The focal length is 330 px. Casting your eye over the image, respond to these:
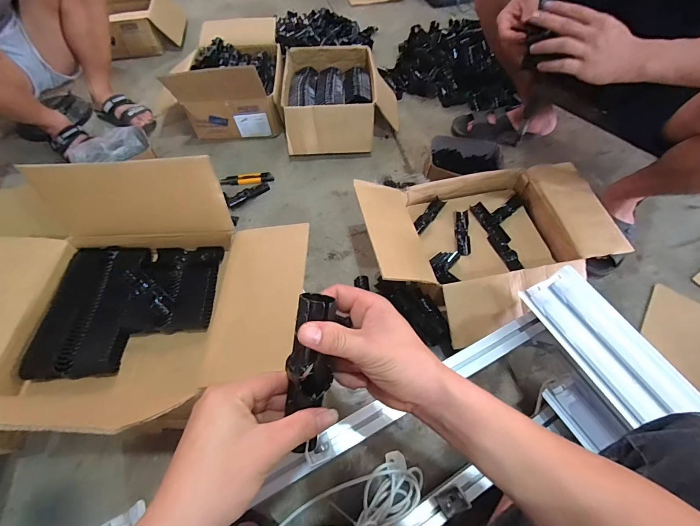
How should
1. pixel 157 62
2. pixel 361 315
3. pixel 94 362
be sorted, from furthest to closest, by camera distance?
pixel 157 62
pixel 94 362
pixel 361 315

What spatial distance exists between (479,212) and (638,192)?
1.162 ft

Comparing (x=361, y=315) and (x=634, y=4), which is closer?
(x=361, y=315)

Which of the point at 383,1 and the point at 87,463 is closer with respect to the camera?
the point at 87,463

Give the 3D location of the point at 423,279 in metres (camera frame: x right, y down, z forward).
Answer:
(0.144, 0.033, 0.656)

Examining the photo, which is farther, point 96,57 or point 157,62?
point 157,62

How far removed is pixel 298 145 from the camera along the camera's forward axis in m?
1.036

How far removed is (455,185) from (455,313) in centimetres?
35.6

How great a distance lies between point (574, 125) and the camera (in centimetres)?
111.6

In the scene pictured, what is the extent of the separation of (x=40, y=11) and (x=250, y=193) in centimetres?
76.0

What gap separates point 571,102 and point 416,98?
1.674ft

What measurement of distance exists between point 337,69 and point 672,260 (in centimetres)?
116.1

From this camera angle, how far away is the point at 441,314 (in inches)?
28.24

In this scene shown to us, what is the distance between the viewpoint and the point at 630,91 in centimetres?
78.5

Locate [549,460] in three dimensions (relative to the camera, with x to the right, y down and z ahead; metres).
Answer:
(0.144, 0.143, 0.241)

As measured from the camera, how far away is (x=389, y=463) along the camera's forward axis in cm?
58.9

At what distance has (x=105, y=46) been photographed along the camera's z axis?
101.4cm

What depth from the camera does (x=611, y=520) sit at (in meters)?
0.223

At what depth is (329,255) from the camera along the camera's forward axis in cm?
87.5

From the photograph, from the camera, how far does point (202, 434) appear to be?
0.727 feet

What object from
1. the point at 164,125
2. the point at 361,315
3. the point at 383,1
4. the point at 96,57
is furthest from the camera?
the point at 383,1

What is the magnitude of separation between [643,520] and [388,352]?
195mm

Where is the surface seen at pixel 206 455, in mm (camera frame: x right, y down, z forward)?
(-92, 123, 213)
